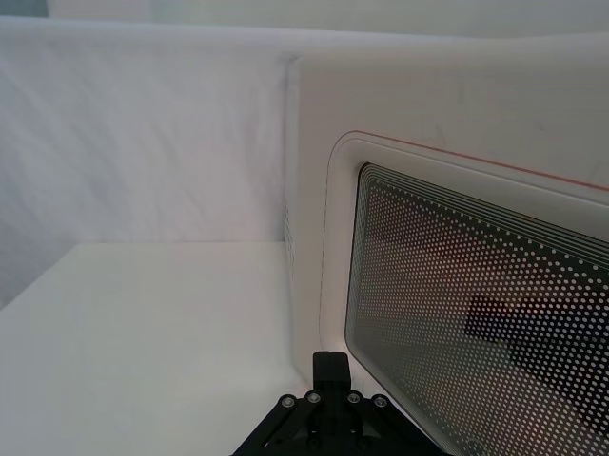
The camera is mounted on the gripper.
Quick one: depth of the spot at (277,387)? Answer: 0.304m
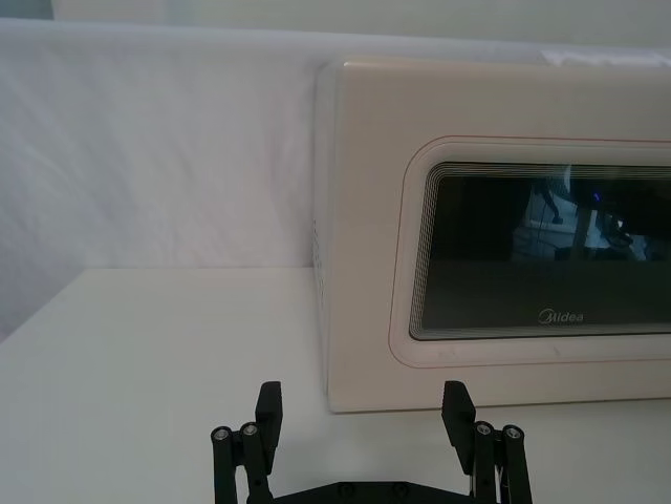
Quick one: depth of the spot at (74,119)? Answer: 0.458m
